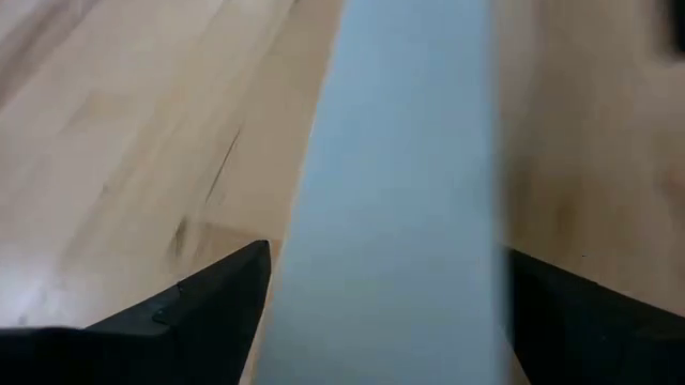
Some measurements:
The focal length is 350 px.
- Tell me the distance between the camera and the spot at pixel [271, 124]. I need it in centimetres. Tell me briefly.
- The spot at pixel [271, 124] sits 18.1 cm from the camera.
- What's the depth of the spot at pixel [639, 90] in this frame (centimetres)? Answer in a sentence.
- The distance between the camera and the spot at pixel [639, 90] comes out to 16.7 cm.
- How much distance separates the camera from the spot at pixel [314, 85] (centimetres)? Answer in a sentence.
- Along the camera's viewing axis, the spot at pixel [314, 85] is 19.1 cm out.
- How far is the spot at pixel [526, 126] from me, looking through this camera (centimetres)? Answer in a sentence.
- The distance from the camera to the spot at pixel [526, 126] is 16.4 cm.
